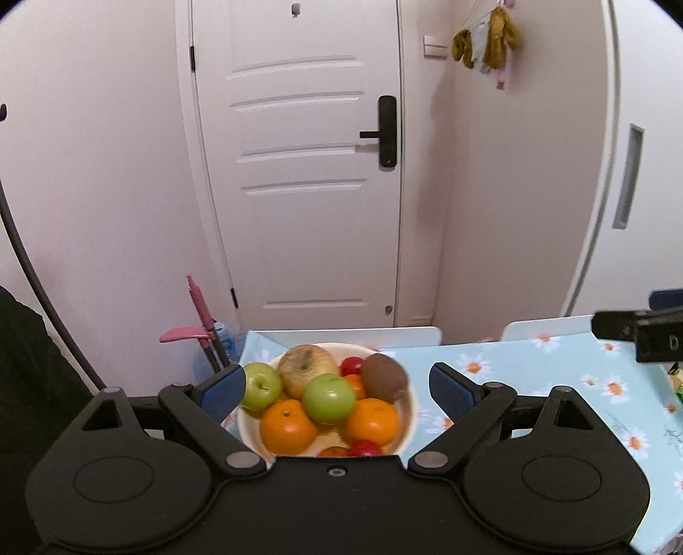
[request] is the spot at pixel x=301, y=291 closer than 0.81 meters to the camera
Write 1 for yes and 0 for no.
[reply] 0
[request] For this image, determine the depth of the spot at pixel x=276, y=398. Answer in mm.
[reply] The estimated depth of the spot at pixel x=276, y=398 from the camera is 320 millimeters.
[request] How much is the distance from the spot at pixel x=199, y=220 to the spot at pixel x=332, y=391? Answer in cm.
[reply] Going straight from the spot at pixel x=199, y=220 to the spot at pixel x=332, y=391 covers 114.4 centimeters.
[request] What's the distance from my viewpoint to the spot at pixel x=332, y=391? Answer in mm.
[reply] Along the camera's viewing axis, the spot at pixel x=332, y=391 is 294 millimeters out.
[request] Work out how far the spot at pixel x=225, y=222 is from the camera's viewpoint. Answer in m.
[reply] The distance from the camera to the spot at pixel x=225, y=222 is 1.242 meters.
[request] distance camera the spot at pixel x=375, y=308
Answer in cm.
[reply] The spot at pixel x=375, y=308 appears at a camera distance of 149.2 centimeters.
